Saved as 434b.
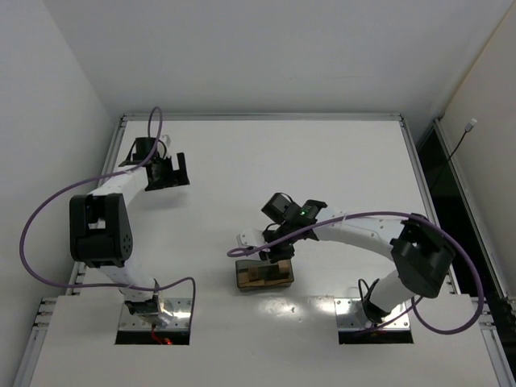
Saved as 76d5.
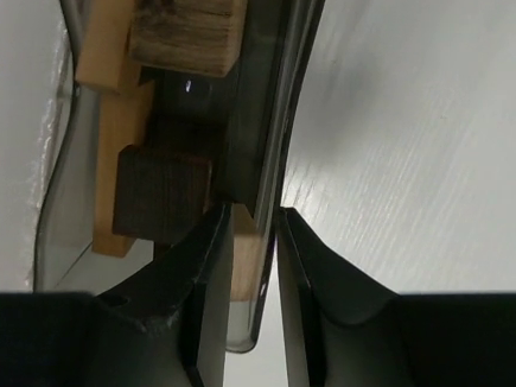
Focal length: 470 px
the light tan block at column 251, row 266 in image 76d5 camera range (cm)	17.3
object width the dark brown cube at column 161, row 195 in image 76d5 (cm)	3.0
